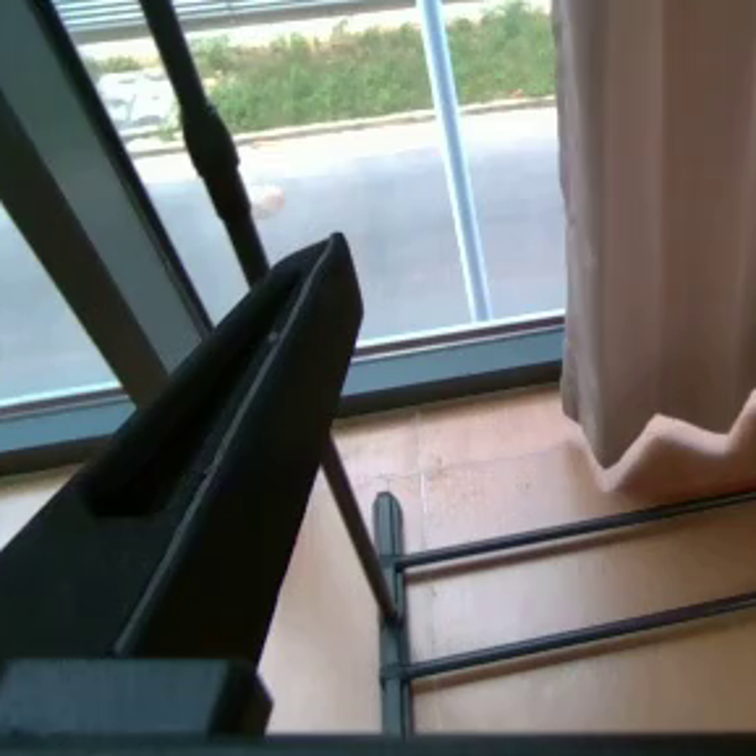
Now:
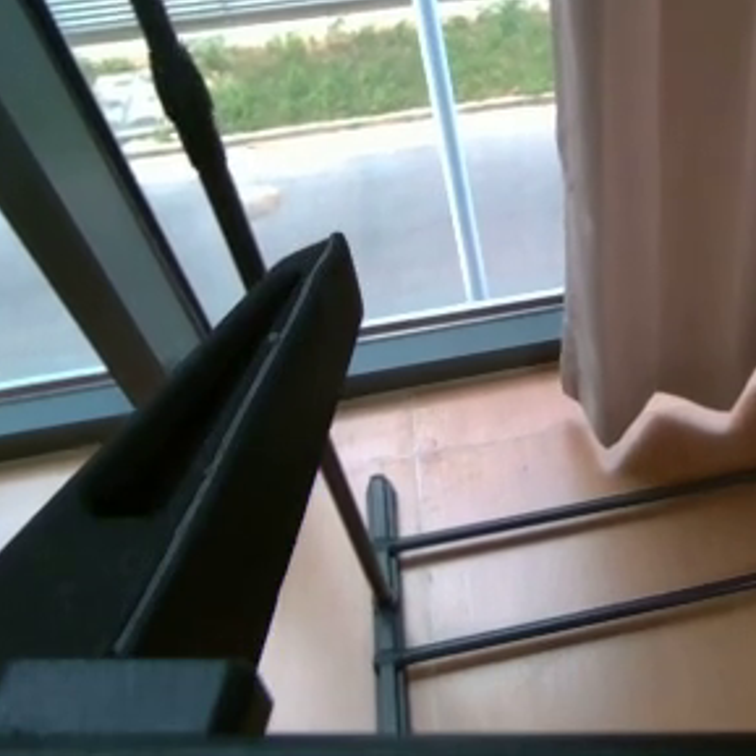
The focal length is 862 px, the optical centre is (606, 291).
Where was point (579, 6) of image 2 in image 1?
[582, 34]
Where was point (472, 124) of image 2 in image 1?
[475, 127]
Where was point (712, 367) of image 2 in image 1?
[710, 388]
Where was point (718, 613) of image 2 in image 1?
[709, 627]
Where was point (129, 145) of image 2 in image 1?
[133, 143]
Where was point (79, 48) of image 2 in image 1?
[85, 46]
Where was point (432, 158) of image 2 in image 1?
[435, 161]
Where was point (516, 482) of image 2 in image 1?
[512, 489]
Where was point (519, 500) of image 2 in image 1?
[514, 508]
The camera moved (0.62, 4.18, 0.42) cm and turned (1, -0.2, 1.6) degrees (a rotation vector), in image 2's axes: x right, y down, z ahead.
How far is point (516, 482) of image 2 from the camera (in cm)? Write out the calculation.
In image 1: (512, 489)
Lens distortion: small
With the camera's turn undone = (512, 489) rotated by (-1, 0.2, -1.6) degrees = (520, 507)
Disparity in y = 507 - 482 = 25 px
Pixels from centre = 507 - 291 = 216 px
Depth = (focal length * move down - pixels from centre * move ahead) / disparity = (862 * 4.18 - 216 * 0.42) / 25 = (3603.16 - 90.72) / 25 = 3512.44 / 25 = 140.5 cm
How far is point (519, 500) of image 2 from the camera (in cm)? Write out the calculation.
In image 1: (514, 508)
Lens distortion: small
With the camera's turn undone = (514, 508) rotated by (-1, 0.2, -1.6) degrees = (523, 526)
Disparity in y = 526 - 500 = 26 px
Pixels from centre = 526 - 291 = 235 px
Depth = (focal length * move down - pixels from centre * move ahead) / disparity = (862 * 4.18 - 235 * 0.42) / 26 = (3603.16 - 98.7) / 26 = 3504.46 / 26 = 134.8 cm
